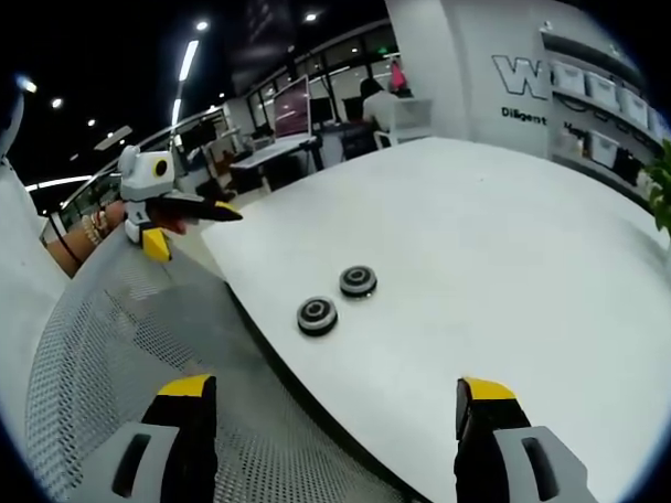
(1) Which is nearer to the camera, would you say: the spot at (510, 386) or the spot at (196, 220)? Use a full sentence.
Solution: Looking at the spot at (510, 386) and the spot at (196, 220), what sits nearer the lens is the spot at (510, 386).
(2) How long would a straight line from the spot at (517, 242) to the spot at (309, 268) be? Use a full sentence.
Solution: The real-world distance between the spot at (517, 242) and the spot at (309, 268) is approximately 32.4 cm.
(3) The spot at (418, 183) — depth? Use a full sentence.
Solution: The spot at (418, 183) is at a depth of 52.0 cm.
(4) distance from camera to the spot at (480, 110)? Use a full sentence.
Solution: The distance between the lens and the spot at (480, 110) is 163.1 cm.
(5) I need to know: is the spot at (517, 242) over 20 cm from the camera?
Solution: yes
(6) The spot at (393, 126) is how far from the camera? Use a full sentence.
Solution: The z-distance from the camera to the spot at (393, 126) is 177.8 cm.
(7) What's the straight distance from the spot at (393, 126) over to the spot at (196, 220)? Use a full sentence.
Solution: The distance separating the spot at (393, 126) and the spot at (196, 220) is roughly 194.0 cm.
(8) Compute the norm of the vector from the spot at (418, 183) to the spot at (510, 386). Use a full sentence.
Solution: The Euclidean distance from the spot at (418, 183) to the spot at (510, 386) measures 47.9 cm.
